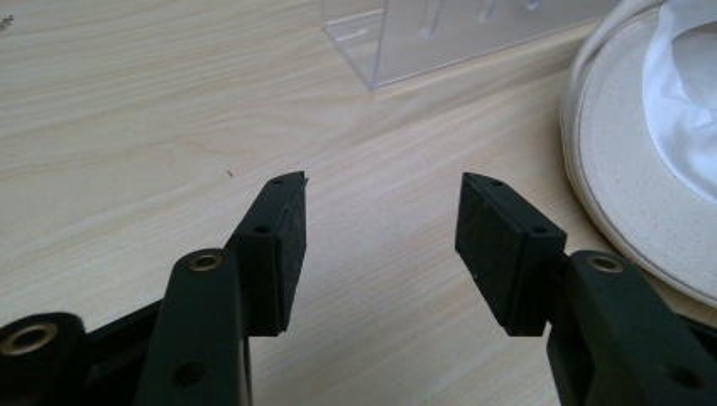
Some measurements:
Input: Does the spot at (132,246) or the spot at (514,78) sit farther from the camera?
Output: The spot at (514,78).
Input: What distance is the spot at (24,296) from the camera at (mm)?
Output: 131 millimetres.
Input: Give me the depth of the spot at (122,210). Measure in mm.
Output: 153 millimetres.
